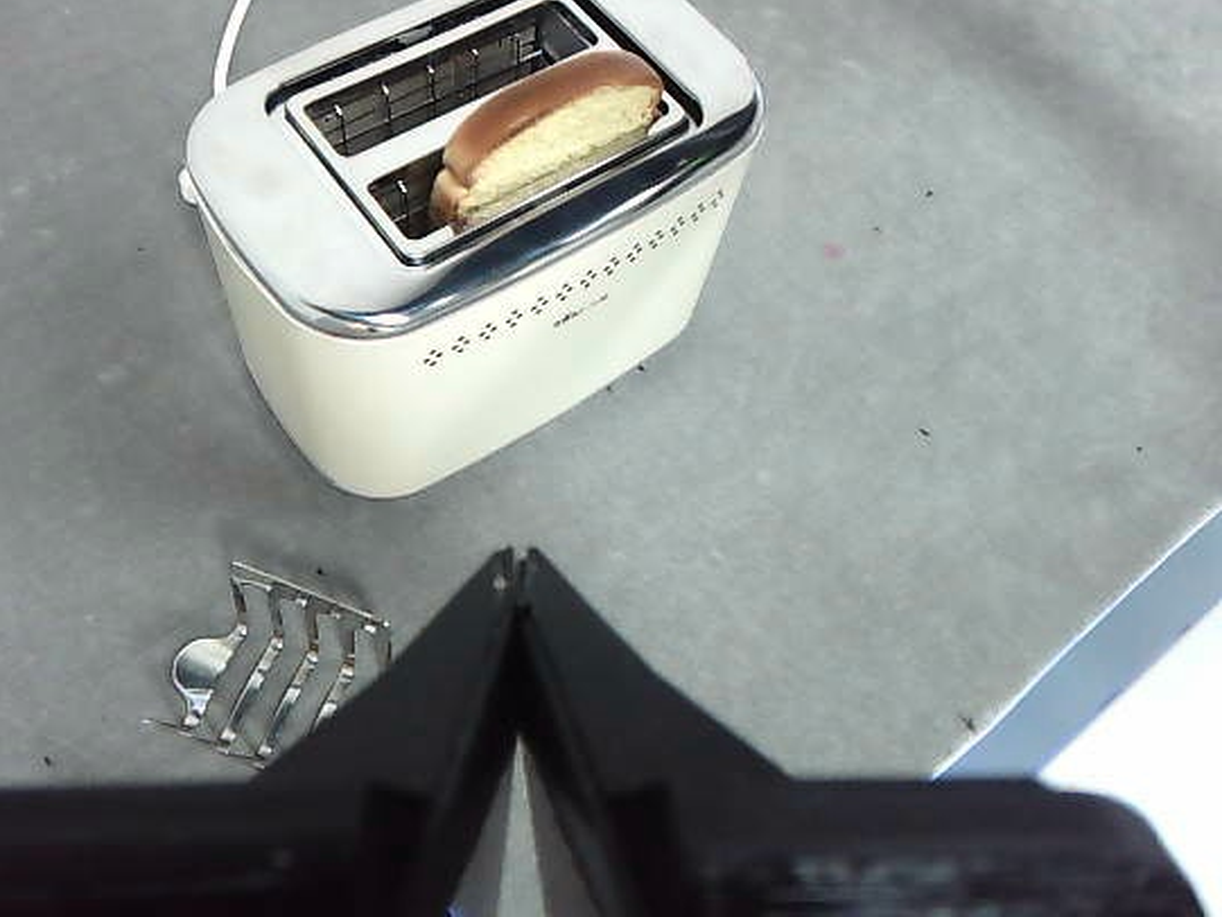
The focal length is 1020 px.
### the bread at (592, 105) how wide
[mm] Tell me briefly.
Probably around 44 mm.

